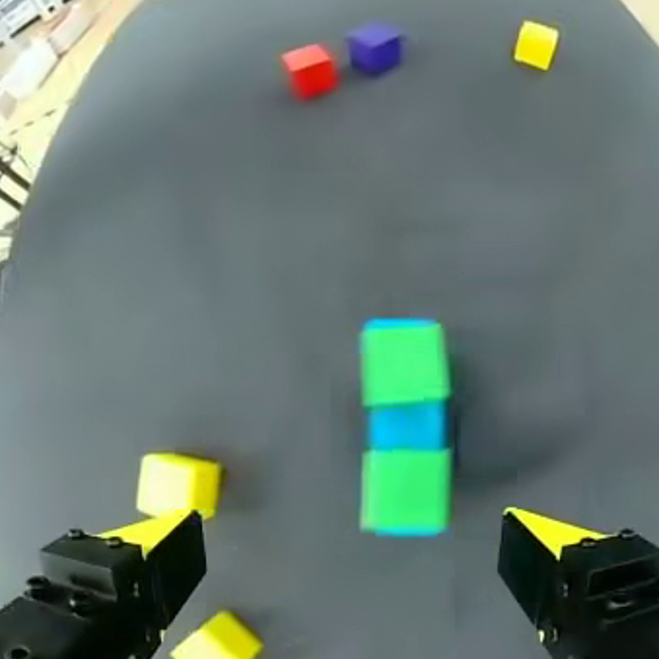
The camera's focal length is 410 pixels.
Q: If this image were projected onto a see-through screen, is the yellow cube at [222, 648] on the right or left for viewers on the projector's side?
A: left
Q: Suppose the green cube at [403, 481] is rotated so it points at the yellow cube at [222, 648]. Does it then point right or left in the camera's view?
A: left
Q: With a dark bar growing down from the image's top, would the green cube at [403, 481] stay uncovered longer than the yellow cube at [222, 648]?
A: no
